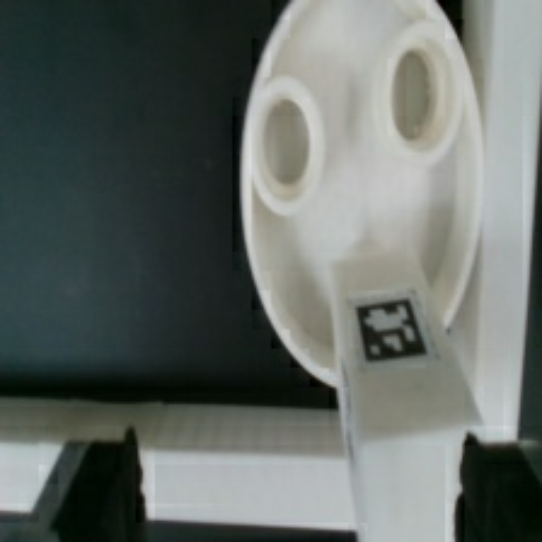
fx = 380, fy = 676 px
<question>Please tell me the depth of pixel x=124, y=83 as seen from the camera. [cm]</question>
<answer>19.0</answer>
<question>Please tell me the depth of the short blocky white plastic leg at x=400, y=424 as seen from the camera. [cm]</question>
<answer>11.5</answer>
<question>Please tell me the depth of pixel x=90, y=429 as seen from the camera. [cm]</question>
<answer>19.2</answer>
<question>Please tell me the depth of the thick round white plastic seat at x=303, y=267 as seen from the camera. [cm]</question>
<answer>18.9</answer>
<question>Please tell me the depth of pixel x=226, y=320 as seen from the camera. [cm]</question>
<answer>20.3</answer>
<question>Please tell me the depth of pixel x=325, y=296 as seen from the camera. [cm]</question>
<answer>19.0</answer>
